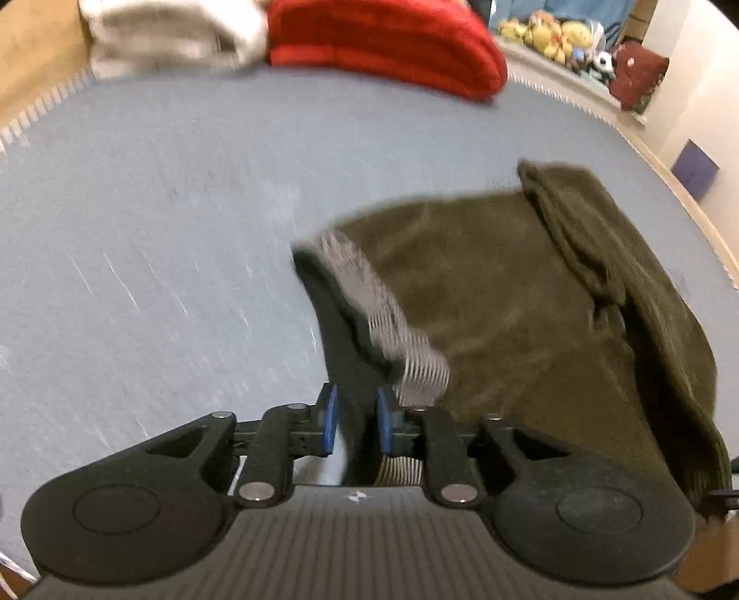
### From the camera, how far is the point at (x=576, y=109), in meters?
about 1.043 m

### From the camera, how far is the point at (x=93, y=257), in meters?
about 0.276 m

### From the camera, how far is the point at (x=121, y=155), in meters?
about 0.381 m

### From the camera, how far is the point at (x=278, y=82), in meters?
about 0.590 m

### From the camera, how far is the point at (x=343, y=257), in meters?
about 0.293 m

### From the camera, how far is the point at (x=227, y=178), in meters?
about 0.371 m

